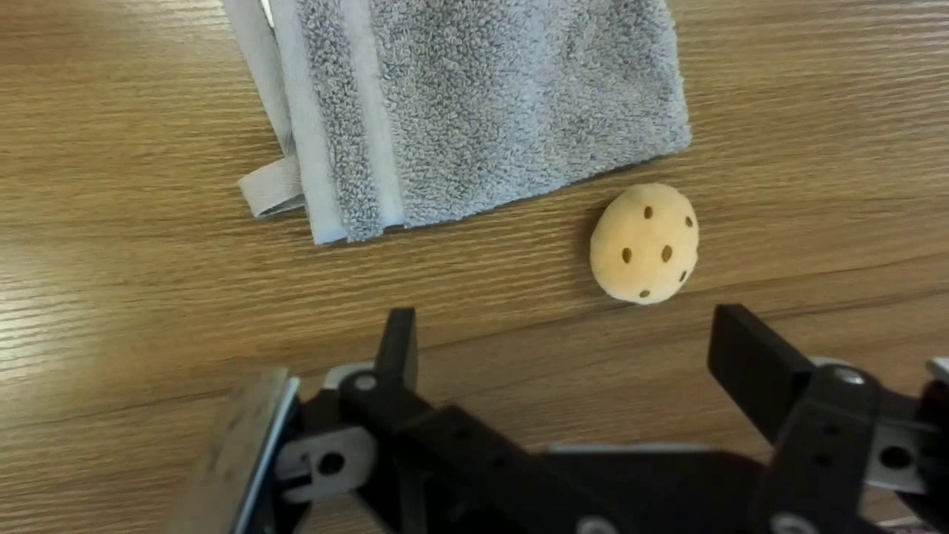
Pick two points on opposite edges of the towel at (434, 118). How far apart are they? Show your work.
Real size ≈ 17.1 cm
Endpoints: (290, 121), (686, 114)
Size in pixels = √((686 − 290)² + (121 − 114)²) = 396 px
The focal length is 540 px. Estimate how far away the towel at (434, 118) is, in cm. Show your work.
Distance = focal length × real size ÷ size in pixels = 540 × 17.1 ÷ 396 = 23.3 cm
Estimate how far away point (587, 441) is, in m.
0.291
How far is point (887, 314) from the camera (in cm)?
29.7
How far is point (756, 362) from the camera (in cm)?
13.7
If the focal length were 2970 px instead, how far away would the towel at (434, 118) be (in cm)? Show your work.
Distance = focal length × real size ÷ size in pixels = 2970 × 17.1 ÷ 396 = 128.3 cm
